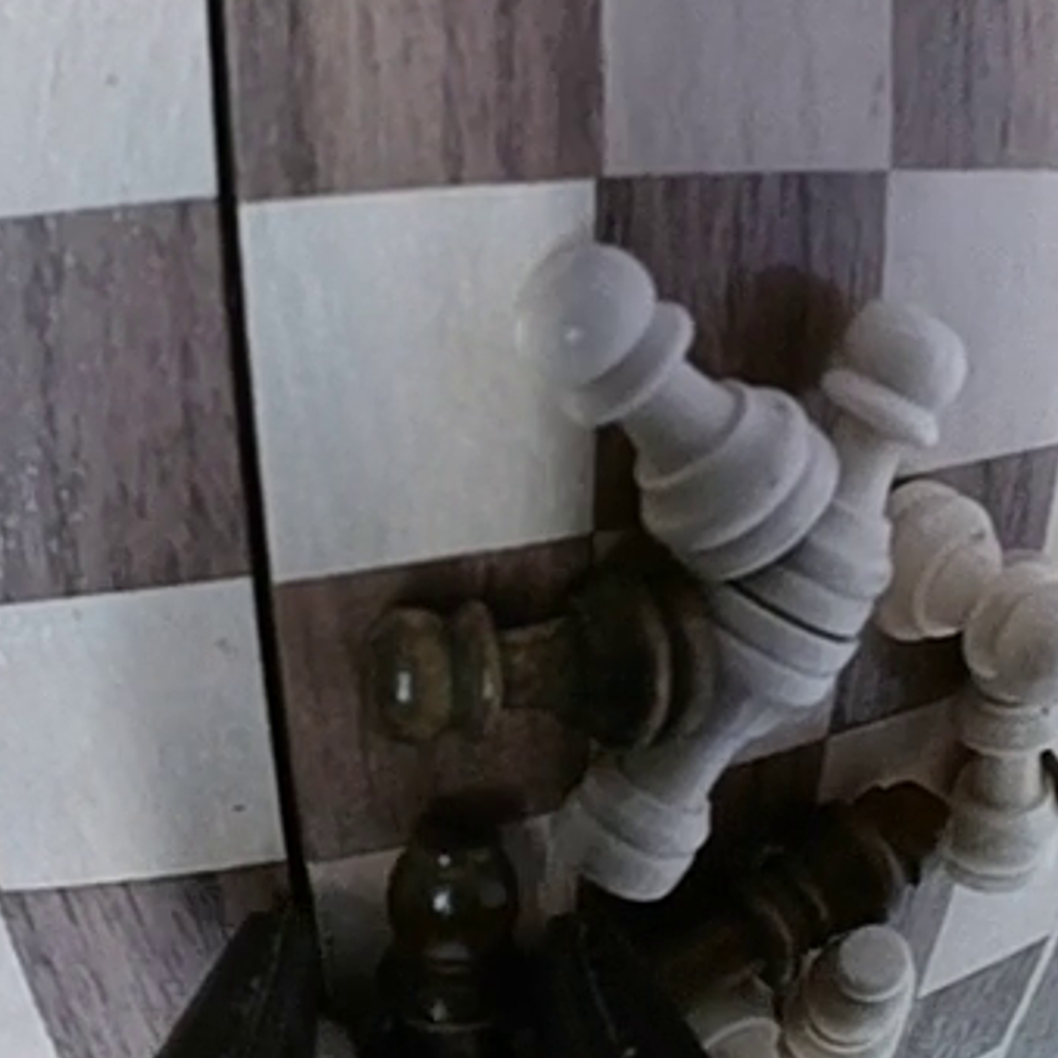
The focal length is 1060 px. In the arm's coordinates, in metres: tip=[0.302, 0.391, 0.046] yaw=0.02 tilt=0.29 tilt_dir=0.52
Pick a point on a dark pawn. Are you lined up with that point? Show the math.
Dark pawn: at (441, 1050)
Spot straight below the gripper: (429, 967)
Gap right in the image ≈ 0.000 m
Gap up in the image ≈ -0.007 m
Image right, in the arm's axes = (cos(yaw), sin(yaw)) = (cos(0.02), sin(0.02)) = (1.000, 0.020)
Image up, in the arm's axes = (-sin(yaw), cos(yaw)) = (-0.020, 1.000)
Move = gap right · image right + gap up · image up = 0.000 · (1.000, 0.020) + (-0.007) · (-0.020, 1.000) = (0.000, -0.007) m
Goal = tip + move = (0.302, 0.391) + (0.000, -0.007) = (0.302, 0.384) m
Length of the move = √(0.000² + (-0.007)²) = 0.007 m
Lined up (within 0.02 m)? 0.007 < 0.02, so yes
